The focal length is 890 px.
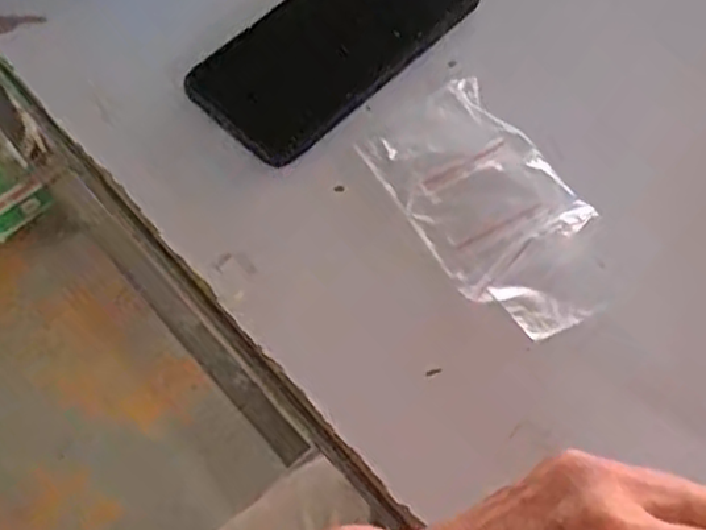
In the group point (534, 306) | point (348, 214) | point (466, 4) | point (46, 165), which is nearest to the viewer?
point (534, 306)

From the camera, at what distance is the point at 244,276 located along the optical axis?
435 millimetres

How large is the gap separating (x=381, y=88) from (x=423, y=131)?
3.7cm

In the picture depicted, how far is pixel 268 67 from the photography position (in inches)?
19.13

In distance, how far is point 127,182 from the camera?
463 millimetres

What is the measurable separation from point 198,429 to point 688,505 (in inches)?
44.38

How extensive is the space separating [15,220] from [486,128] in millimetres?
1053

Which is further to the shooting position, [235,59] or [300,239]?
[235,59]

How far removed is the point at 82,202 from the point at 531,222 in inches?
40.57

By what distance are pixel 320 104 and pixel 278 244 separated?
0.086m

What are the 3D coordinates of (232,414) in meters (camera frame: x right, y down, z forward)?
(-0.176, 0.219, 1.327)

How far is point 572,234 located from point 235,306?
16.4 cm

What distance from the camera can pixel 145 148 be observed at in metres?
0.475

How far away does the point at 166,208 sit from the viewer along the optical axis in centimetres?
45.8

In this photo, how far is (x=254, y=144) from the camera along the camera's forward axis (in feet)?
1.547

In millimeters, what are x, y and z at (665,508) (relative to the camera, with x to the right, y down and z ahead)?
(97, 75, 269)

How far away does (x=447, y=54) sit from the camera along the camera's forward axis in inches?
19.23

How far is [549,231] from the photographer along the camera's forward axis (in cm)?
41.4

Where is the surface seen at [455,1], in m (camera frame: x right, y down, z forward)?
(0.057, -0.147, 0.493)

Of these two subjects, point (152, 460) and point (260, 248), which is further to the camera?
point (152, 460)

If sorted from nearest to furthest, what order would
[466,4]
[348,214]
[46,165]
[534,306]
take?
[534,306] → [348,214] → [466,4] → [46,165]

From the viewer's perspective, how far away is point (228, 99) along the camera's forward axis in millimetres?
483

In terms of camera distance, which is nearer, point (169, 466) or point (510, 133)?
point (510, 133)
